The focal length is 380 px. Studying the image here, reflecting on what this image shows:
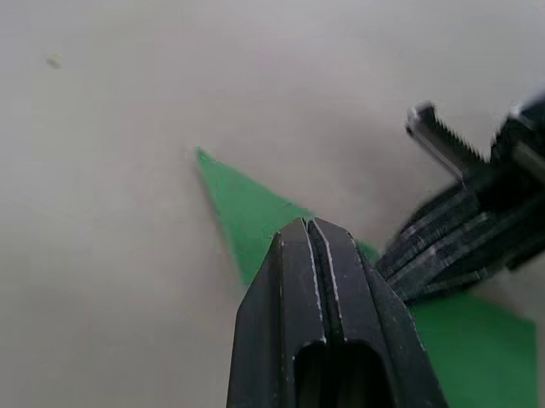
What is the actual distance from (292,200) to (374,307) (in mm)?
109

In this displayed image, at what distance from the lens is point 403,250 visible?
0.13 meters

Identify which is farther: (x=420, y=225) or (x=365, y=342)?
(x=420, y=225)

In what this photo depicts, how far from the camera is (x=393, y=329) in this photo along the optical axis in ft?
0.20

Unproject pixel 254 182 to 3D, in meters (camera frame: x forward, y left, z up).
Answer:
(0.170, 0.008, 0.010)

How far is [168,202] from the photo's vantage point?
153 mm

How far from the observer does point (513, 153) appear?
135mm

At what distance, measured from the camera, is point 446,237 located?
0.434 feet

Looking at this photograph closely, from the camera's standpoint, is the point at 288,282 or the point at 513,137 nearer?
the point at 288,282

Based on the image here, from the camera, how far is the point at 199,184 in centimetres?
16.3

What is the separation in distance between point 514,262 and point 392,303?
0.313ft

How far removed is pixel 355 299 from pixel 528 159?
10.7 cm

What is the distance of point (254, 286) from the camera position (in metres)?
0.07

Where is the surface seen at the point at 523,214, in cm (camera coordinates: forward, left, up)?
(13.0, -8.8, -0.4)

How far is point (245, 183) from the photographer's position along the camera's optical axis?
0.17 metres

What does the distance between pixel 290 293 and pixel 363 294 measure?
13 mm
